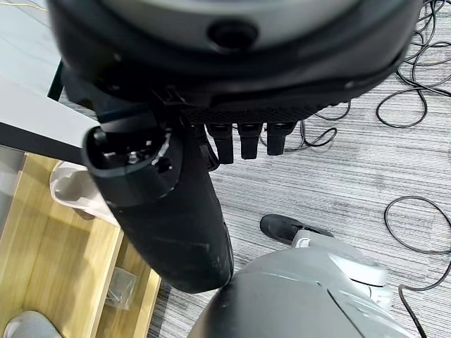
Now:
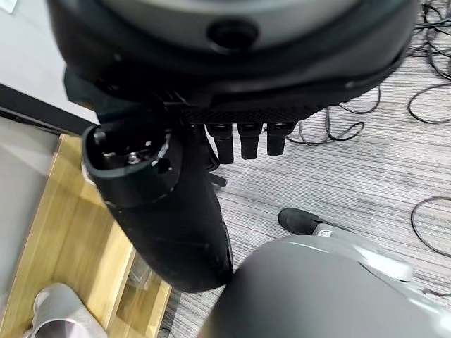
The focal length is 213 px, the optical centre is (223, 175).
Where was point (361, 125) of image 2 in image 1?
[334, 131]
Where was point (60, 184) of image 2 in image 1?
[27, 204]
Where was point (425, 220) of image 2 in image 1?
[397, 219]
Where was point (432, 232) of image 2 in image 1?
[404, 230]
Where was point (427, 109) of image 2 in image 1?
[393, 114]
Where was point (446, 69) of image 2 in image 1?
[409, 75]
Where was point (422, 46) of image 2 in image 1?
hidden
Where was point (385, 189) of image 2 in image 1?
[359, 191]
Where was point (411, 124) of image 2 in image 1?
[379, 129]
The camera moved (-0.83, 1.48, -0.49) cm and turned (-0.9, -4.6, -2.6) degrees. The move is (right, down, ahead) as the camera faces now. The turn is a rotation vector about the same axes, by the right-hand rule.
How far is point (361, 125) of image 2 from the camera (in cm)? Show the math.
Match in image 1: (334, 131)
Lens distortion: small
Corrected for the turn = (334, 131) rotated by (0.9, 4.6, 2.6) degrees = (359, 131)
Shift in y = 131 - 125 = 6 px, too small to triangulate
Depth ≈ 55.3 cm
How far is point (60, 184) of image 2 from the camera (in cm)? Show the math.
Match in image 1: (27, 204)
Lens distortion: small
Corrected for the turn = (27, 204) rotated by (0.9, 4.6, 2.6) degrees = (56, 191)
Shift in y = 191 - 184 = 7 px, too small to triangulate
Depth ≈ 51.0 cm
